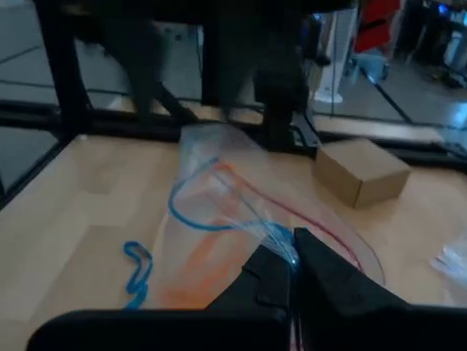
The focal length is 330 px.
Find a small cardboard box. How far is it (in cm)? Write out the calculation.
Position in the image: (359, 171)
Edges: (321, 147), (395, 196)
Size in pixels = √((395 − 321)² + (196 − 147)²) = 89 px
True size ≈ 13.9 cm
Depth = focal length × true size / size in pixels = 330 × 13.9 / 89 = 51.5 cm
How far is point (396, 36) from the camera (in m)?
4.030
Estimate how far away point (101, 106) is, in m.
0.670
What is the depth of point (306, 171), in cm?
56.7
